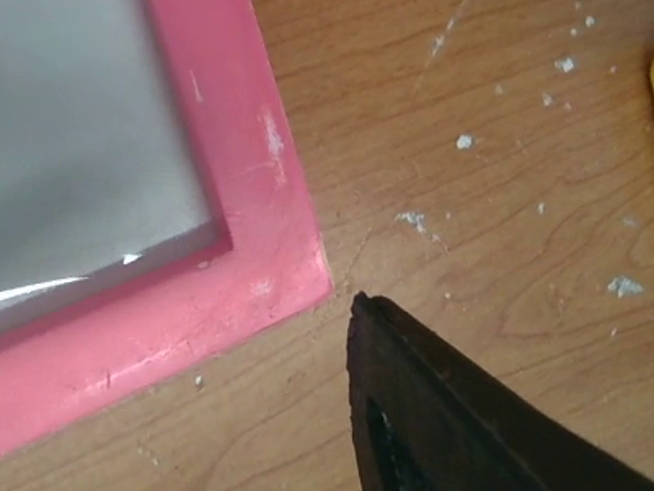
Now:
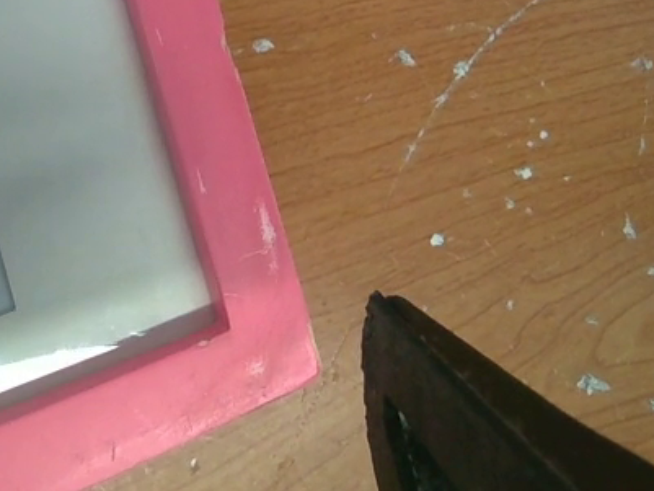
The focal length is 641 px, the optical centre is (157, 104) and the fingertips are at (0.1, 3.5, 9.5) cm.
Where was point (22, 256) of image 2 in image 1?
out of view
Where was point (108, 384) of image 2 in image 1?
[100, 311]
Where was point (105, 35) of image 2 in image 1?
out of view
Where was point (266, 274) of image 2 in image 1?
[273, 189]
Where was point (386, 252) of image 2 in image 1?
[407, 156]
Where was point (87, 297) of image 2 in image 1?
[73, 219]
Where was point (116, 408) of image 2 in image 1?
[110, 336]
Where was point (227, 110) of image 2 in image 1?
[225, 5]
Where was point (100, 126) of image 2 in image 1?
[80, 30]
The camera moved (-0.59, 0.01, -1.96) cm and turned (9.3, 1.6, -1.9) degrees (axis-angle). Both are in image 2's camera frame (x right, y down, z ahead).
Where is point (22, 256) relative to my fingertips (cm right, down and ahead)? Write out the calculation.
Same point in image 1: out of view, so can't triangulate
Estimated depth ≈ 14.6 cm
Right of the camera = (x - centre x) · depth / focal length = (22 - 157) · 14.6 / 641 = -3.1 cm
Down from the camera = (y - centre y) · depth / focal length = (256 - 104) · 14.6 / 641 = 3.5 cm
Offset = (right, down, depth) - fingertips = (-3.1, 3.5, 14.6) - (0.1, 3.5, 9.5) = (-3.2, 0.0, 5.1) cm
Between the fingers? no
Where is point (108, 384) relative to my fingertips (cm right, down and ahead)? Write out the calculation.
Same point in image 1: (100, 311)
Lens distortion: small
With the camera's turn undone = (100, 311) rotated by (-9.3, -1.6, 1.9) degrees = (68, 432)
Parallax in y = 432 - 384 = 48 px
Pixels from centre = 432 - 104 = 328 px
Depth = (focal length · move down - pixels from centre · move ahead) / parallax = (641 · 0.01 - 328 · (-1.96)) / 48 = (6.41 - (-642.88)) / 48 = 649.29 / 48 = 13.5 cm
Right of the camera = (x - centre x) · depth / focal length = (108 - 157) · 13.5 / 641 = -1.0 cm
Down from the camera = (y - centre y) · depth / focal length = (384 - 104) · 13.5 / 641 = 5.9 cm
Offset = (right, down, depth) - fingertips = (-1.0, 5.9, 13.5) - (0.1, 3.5, 9.5) = (-1.1, 2.4, 4.0) cm
Between the fingers? no
